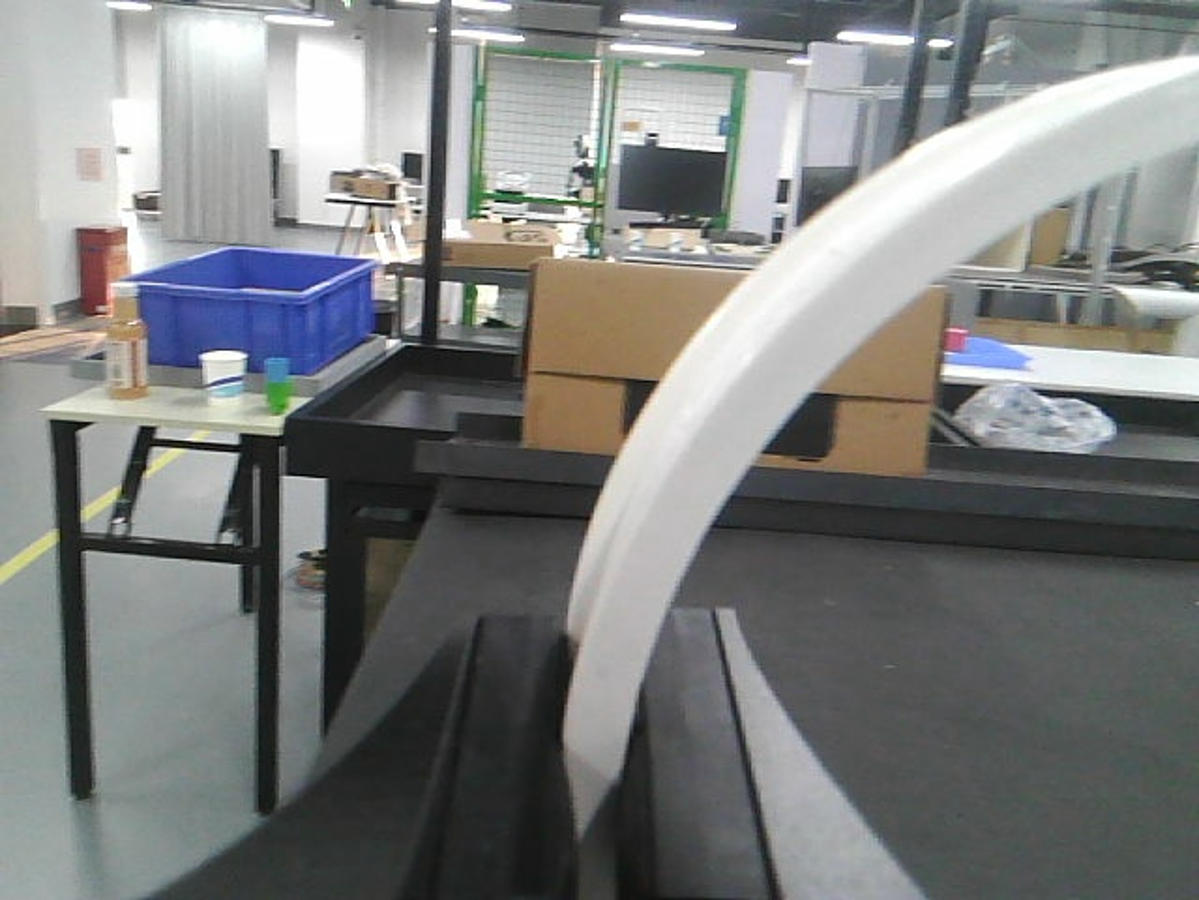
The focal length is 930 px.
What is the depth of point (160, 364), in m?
1.646
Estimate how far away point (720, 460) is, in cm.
8.2
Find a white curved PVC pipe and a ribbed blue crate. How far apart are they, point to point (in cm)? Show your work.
White curved PVC pipe: at (988, 173), depth ≈ 7.9 cm
Ribbed blue crate: at (302, 308), depth ≈ 163.2 cm
Gap across the image ≈ 54.1 cm
Depth gap = 163.2 - 7.9 = 155.3 cm
Straight-line distance = √(gap across the image² + depth gap²) = √(54.1² + 155.3²) = 164.5 cm
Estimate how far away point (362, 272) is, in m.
1.917
